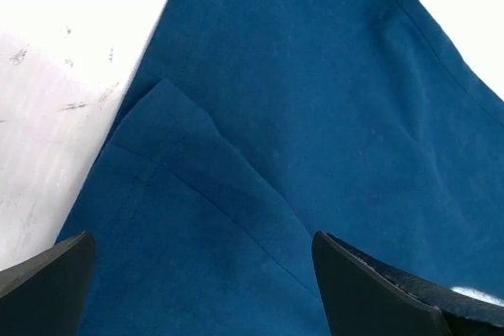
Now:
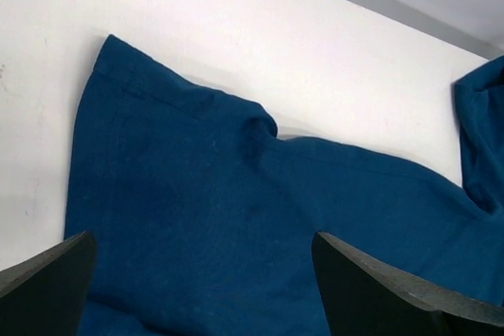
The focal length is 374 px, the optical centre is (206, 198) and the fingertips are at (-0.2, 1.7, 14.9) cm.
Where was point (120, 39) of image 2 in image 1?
out of view
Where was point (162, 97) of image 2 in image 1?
out of view
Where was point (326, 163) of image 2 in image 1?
[450, 72]
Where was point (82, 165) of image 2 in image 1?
out of view
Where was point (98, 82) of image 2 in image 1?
out of view
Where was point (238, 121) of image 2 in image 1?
out of view
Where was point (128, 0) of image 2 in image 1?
out of view
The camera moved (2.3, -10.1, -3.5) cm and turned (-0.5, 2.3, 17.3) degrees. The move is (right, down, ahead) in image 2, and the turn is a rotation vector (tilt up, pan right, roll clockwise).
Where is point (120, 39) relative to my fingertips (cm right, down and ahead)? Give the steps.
Match in image 1: out of view, so can't triangulate
Depth ~ 20.5 cm
Right of the camera = (x - centre x) * depth / focal length = (120 - 206) * 20.5 / 374 = -4.7 cm
Down from the camera = (y - centre y) * depth / focal length = (39 - 198) * 20.5 / 374 = -8.7 cm
From the fingertips = (right, down, depth) - fingertips = (-4.7, -8.7, 20.5) - (-0.2, 1.7, 14.9) = (-4.5, -10.4, 5.6) cm
Would closing now pinch that exact spot? no
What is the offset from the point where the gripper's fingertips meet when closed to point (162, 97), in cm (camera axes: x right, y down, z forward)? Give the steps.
Match in image 1: out of view, so can't triangulate
Depth ~ 21.5 cm
Right of the camera = (x - centre x) * depth / focal length = (162 - 206) * 21.5 / 374 = -2.5 cm
Down from the camera = (y - centre y) * depth / focal length = (97 - 198) * 21.5 / 374 = -5.8 cm
From the fingertips = (right, down, depth) - fingertips = (-2.5, -5.8, 21.5) - (-0.2, 1.7, 14.9) = (-2.3, -7.5, 6.6) cm
Would closing now pinch that exact spot? no
